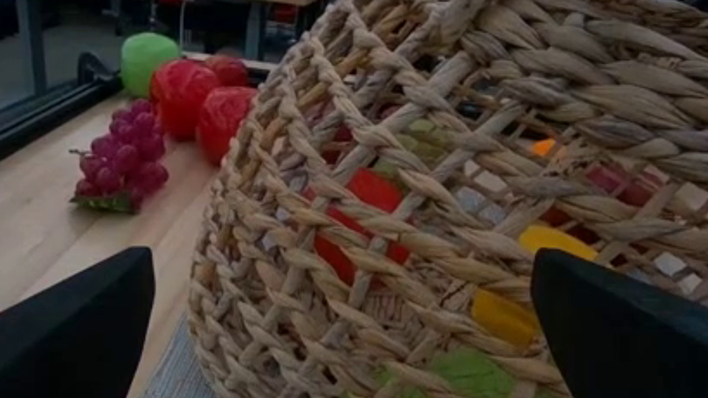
Prompt: the depth at pixel (x=656, y=120)?
Response: 13.6cm.

Prompt: Pixel (x=109, y=85) is how far from pixel (x=644, y=71)?
Response: 65.9cm.

Prompt: What is the distance between the camera and pixel (x=540, y=371)?
Response: 15.3cm.

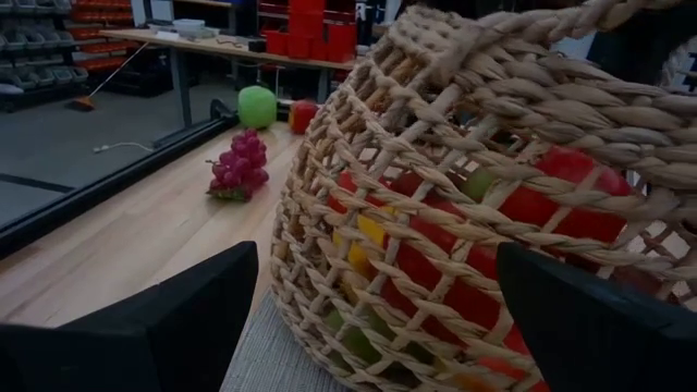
Prompt: the depth at pixel (x=639, y=295)?
Response: 7.0cm.

Prompt: Pixel (x=173, y=244) is how far from pixel (x=639, y=295)?
Response: 36.7cm.

Prompt: What is the distance between the camera and pixel (x=46, y=92)?
Response: 329.7cm.

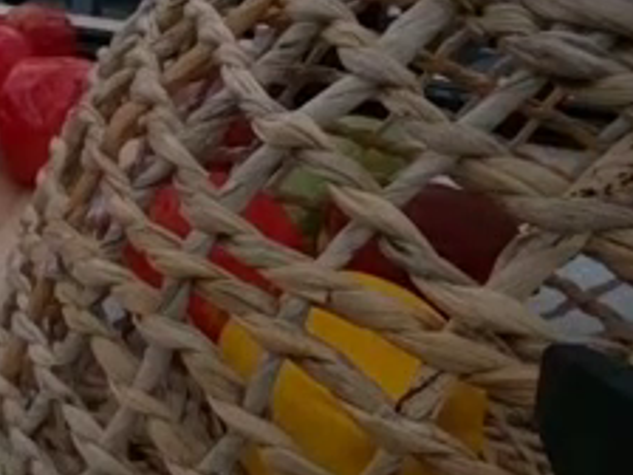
Prompt: the depth at pixel (x=577, y=80)?
Response: 14.7cm.

Prompt: Pixel (x=250, y=173) is how far from pixel (x=137, y=385)?
Response: 5.5cm.

Prompt: What is the distance between the camera and pixel (x=303, y=272)?
Response: 16.2cm.

